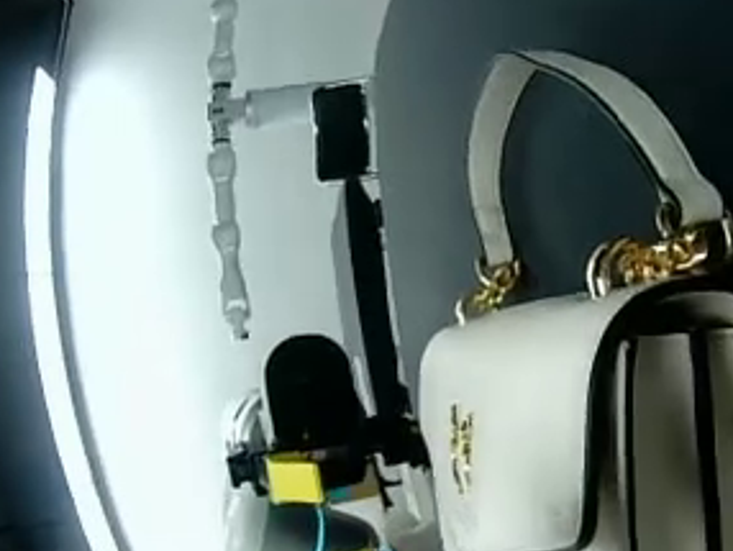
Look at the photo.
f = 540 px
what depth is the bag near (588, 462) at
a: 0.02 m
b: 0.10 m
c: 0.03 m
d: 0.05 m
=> b
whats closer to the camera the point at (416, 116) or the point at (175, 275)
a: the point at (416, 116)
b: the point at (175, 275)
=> a
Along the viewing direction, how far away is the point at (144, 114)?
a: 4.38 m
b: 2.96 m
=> b
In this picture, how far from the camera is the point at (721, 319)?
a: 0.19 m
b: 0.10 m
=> b
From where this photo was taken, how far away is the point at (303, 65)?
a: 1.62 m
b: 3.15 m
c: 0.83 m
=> b
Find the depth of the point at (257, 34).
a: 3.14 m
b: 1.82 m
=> a
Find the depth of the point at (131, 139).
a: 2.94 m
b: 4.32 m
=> a
